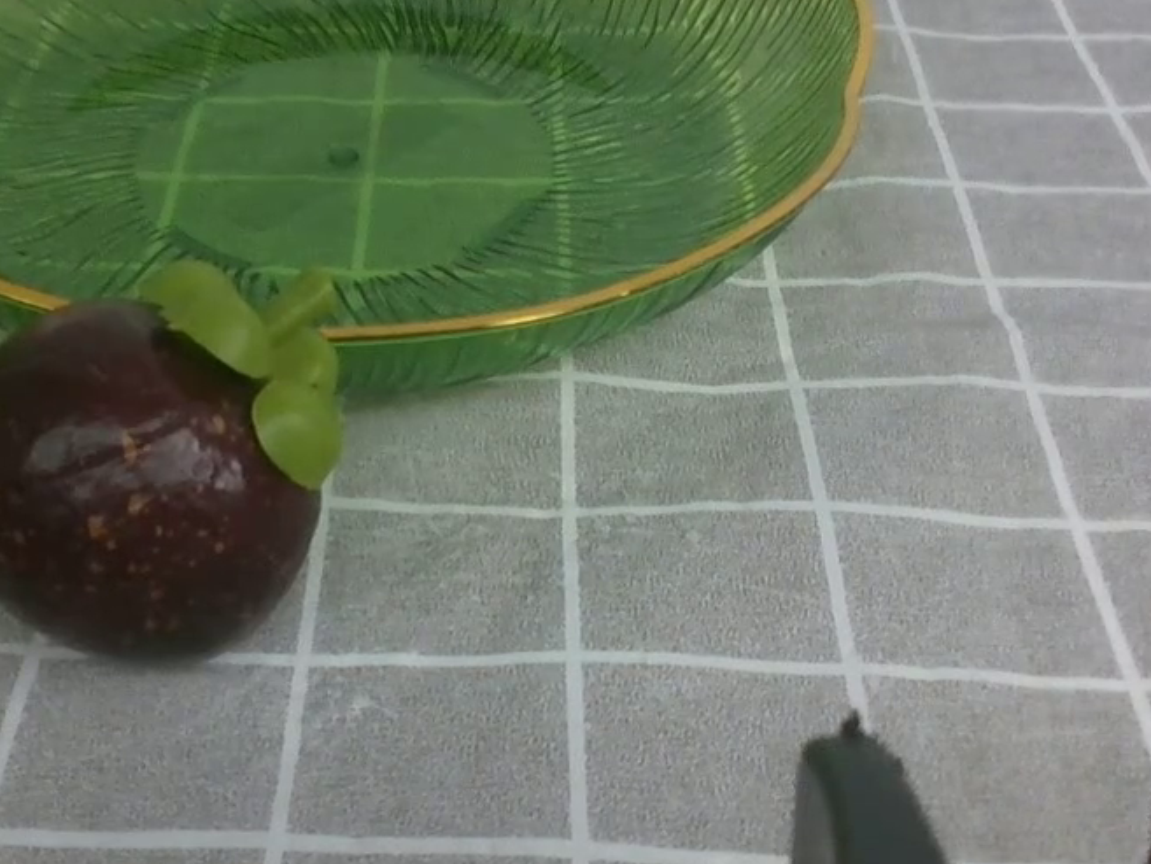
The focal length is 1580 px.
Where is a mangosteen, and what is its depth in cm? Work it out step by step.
Position in the image: (137, 447)
Edge pixels: (135, 297), (135, 656)
Size in pixels = 656 - 297 = 359 px
Actual size: about 6.0 cm
Distance = focal length * actual size / size in pixels = 1580 * 6.0 / 359 = 26.4 cm
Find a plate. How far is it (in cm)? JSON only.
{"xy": [424, 58], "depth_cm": 44.6}
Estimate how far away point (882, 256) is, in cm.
37.1
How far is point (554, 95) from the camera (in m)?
0.43
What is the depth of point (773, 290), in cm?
36.3
